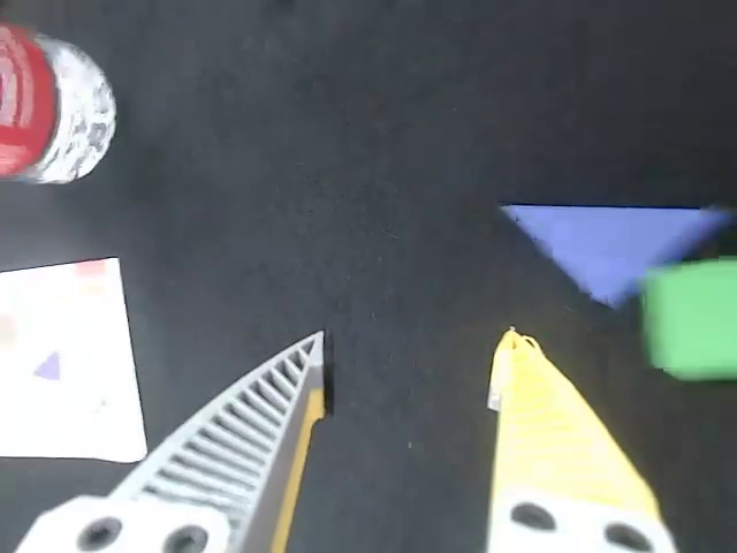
The spot at 211,325 and the spot at 527,363: which of them is farther from the lens?

The spot at 211,325 sits farther back.

does the spot at 640,224 exceed 30 centimeters in distance from the camera

nope

Of the spot at 234,110 and the spot at 276,501, which lies nearer to the camera?

The nearer one is the spot at 276,501.

closer to camera: the spot at 507,108 or the spot at 68,150?

The spot at 507,108.

how far is the spot at 507,108 from the spot at 68,150 in real life
Measure in centimetres.

Roughly 18.5 centimeters.

How far is it from the spot at 234,110 over to the spot at 527,363? Measure in centimetres.

roughly 16.7 centimeters

